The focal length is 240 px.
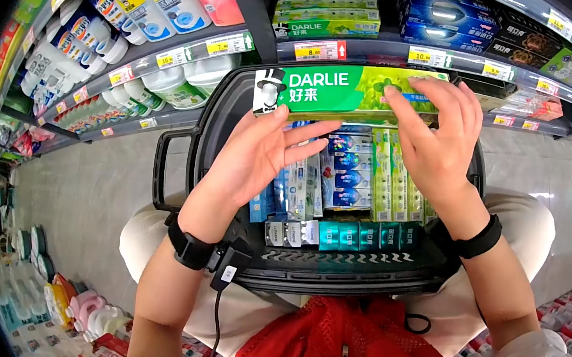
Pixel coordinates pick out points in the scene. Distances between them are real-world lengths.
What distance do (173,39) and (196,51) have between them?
0.298 feet

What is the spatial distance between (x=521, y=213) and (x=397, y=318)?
24.9 cm

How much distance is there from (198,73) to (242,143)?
1.362 feet

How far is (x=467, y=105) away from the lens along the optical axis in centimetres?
15.1

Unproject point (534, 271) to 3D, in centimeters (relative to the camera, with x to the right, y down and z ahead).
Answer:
(32.9, 13.3, 17.4)

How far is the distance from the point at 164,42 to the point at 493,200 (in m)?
0.711

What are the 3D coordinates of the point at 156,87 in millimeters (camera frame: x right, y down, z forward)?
(-383, -251, 581)

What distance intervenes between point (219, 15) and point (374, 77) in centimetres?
31.8

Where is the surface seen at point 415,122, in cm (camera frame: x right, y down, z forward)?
(10.4, -4.7, 17.2)

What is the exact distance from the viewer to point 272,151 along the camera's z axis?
254 millimetres

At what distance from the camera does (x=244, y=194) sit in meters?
0.244

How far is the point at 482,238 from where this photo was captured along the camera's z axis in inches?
7.38

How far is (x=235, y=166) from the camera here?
0.215m

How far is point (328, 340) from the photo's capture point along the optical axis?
0.835ft

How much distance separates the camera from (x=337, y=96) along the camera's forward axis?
0.647 feet

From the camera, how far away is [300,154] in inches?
9.42

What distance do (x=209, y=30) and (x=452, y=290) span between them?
24.10 inches

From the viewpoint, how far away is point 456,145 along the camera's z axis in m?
0.161
